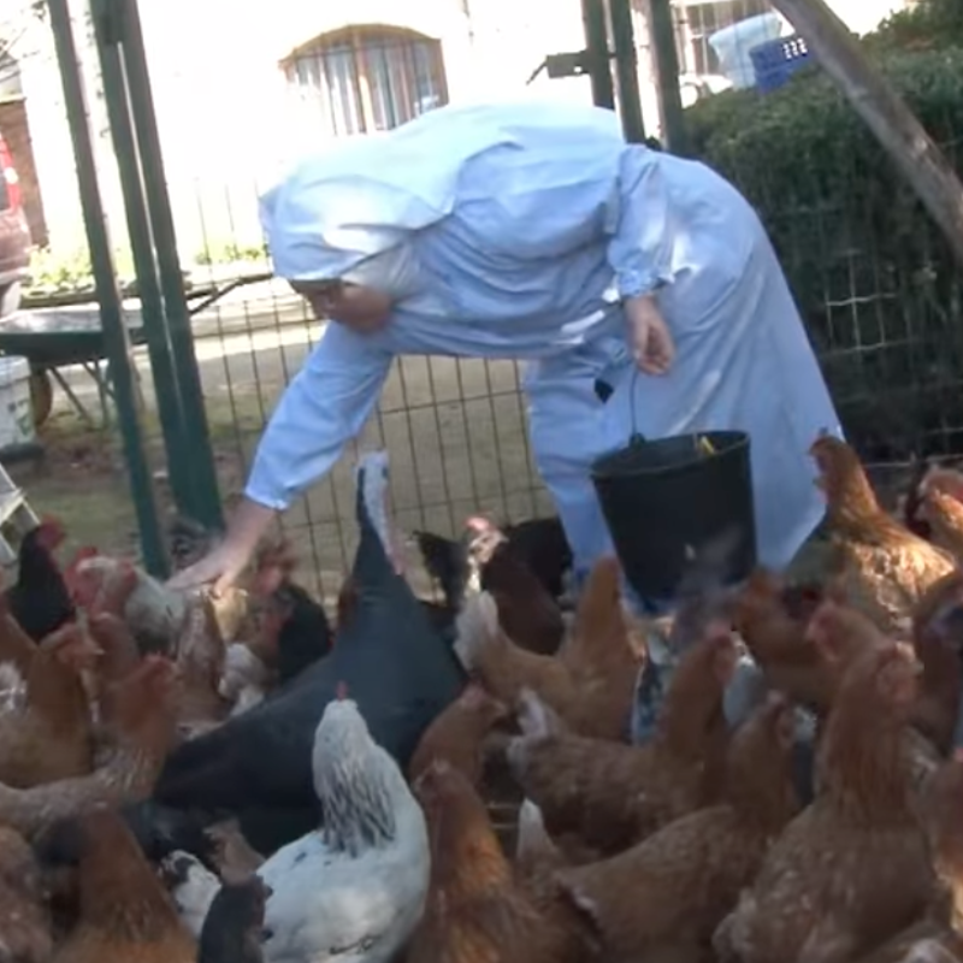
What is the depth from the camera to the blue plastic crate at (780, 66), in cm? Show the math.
Opposite edges: (755, 79), (812, 57)
Real size parallel to the image plane: about 25.1 cm
Apparent size = sqrt((812 - 755)^2 + (79 - 57)^2) = 61 px
Focal length: about 2090 px
Depth = focal length * real size / apparent size = 2090 * 25.1 / 61 = 860.0 cm
